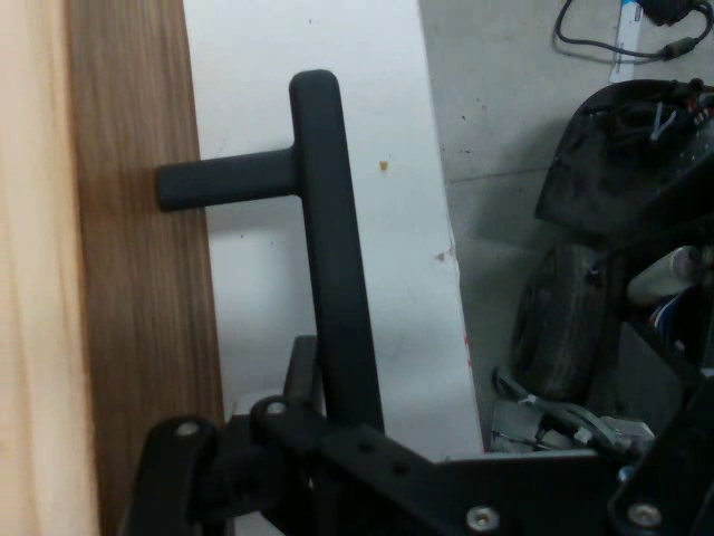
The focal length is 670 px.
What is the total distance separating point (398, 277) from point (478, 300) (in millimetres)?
793

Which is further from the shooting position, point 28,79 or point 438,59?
point 438,59

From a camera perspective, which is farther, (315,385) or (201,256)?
(201,256)

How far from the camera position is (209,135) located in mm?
256

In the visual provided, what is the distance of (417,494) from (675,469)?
0.04 metres

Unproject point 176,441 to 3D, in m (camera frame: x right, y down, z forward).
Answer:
(-0.033, 0.031, 0.122)

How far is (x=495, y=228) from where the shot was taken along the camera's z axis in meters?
1.03

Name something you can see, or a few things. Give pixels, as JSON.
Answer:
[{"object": "handle", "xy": [329, 246]}]

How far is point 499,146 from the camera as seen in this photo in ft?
3.44

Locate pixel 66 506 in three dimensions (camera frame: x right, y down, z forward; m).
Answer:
(-0.045, 0.037, 0.105)

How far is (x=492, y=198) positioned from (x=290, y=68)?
0.81 meters

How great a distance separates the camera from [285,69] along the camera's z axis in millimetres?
258

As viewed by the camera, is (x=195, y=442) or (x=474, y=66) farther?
(x=474, y=66)

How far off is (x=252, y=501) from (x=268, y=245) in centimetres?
13.4

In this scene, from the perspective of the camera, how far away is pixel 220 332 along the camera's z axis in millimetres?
243

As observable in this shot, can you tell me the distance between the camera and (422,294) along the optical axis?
9.47 inches

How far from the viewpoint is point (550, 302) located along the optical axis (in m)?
0.94

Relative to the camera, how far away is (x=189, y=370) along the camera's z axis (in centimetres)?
19.7
